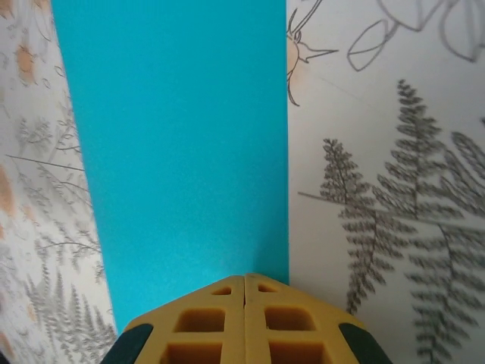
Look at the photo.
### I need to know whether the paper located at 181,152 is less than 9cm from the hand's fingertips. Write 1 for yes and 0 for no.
1

